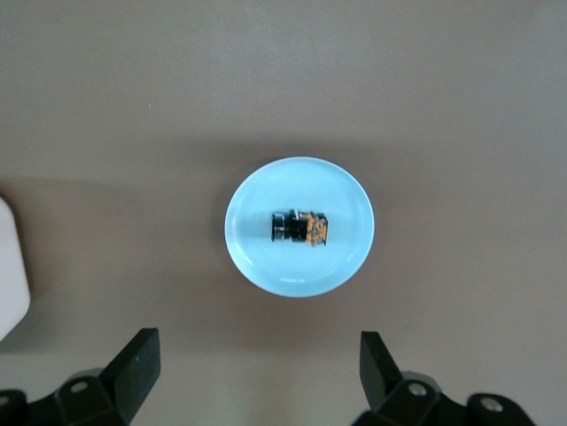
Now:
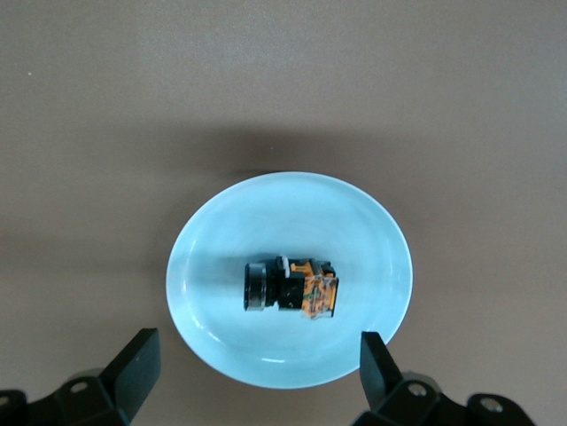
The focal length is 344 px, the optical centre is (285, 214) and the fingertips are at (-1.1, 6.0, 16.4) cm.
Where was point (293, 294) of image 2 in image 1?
[301, 230]
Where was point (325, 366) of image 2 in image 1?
[321, 284]
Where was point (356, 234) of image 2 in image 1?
[339, 196]
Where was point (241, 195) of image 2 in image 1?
[269, 172]
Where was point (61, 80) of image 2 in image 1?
[167, 108]
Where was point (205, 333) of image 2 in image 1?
[246, 260]
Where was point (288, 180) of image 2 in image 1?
[297, 162]
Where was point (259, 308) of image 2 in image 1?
[280, 240]
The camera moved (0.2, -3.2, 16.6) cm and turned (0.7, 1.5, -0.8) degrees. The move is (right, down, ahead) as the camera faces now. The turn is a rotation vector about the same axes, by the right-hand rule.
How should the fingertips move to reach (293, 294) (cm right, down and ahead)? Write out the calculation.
Match in image 1: (301, 230)
Lens distortion: small
With the camera's turn undone = (301, 230) rotated by (-0.7, -1.5, 0.8) degrees = (292, 234)
Shift in y = 234 - 294 = -60 px
Pixels from centre = 234 - 214 = 20 px
Depth = (focal length × move down - pixels from centre × move ahead) / shift = (344 × (-3.2) - 20 × 16.6) / (-60) = (-1100.8 - 332) / (-60) = -1432.8 / (-60) = 23.9 cm
Right of the camera = (x - centre x) × depth / focal length = (293 - 285) × 23.9 / 344 = 0.6 cm
Down from the camera = (y - centre y) × depth / focal length = (294 - 214) × 23.9 / 344 = 5.6 cm
Offset = (right, down, depth) - fingertips = (0.6, 5.6, 23.9) - (-1.1, 6.0, 16.4) = (1.7, -0.4, 7.5) cm
Between the fingers? no
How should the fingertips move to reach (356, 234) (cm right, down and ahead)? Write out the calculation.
Match in image 1: (339, 196)
Lens distortion: small
With the camera's turn undone = (339, 196) rotated by (-0.7, -1.5, 0.8) degrees = (330, 201)
Shift in y = 201 - 234 = -33 px
Pixels from centre = 201 - 214 = -13 px
Depth = (focal length × move down - pixels from centre × move ahead) / shift = (344 × (-3.2) - (-13) × 16.6) / (-33) = (-1100.8 - (-215.8)) / (-33) = -885 / (-33) = 26.8 cm
Right of the camera = (x - centre x) × depth / focal length = (356 - 285) × 26.8 / 344 = 5.5 cm
Down from the camera = (y - centre y) × depth / focal length = (234 - 214) × 26.8 / 344 = 1.6 cm
Offset = (right, down, depth) - fingertips = (5.5, 1.6, 26.8) - (-1.1, 6.0, 16.4) = (6.6, -4.4, 10.4) cm
Between the fingers? no
